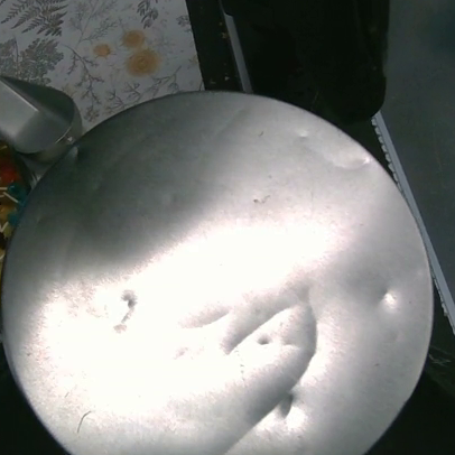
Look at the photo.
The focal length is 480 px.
the round lid real width: 8 cm
